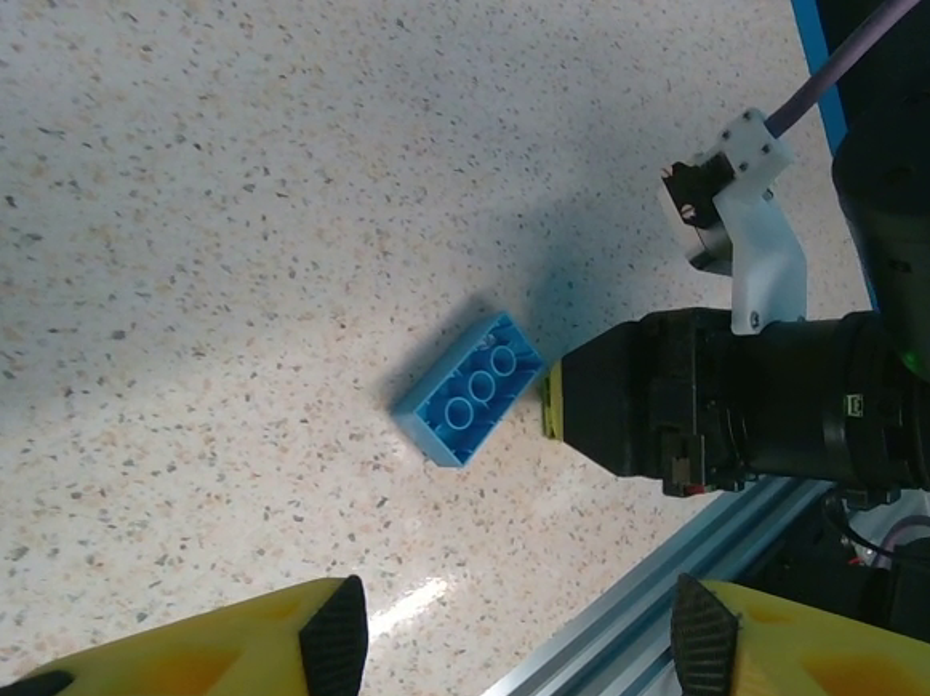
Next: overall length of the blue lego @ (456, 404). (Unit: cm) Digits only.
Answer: 6.8
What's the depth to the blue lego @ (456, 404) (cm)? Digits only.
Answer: 25.6
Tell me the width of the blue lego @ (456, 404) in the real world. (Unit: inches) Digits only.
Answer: 1.4
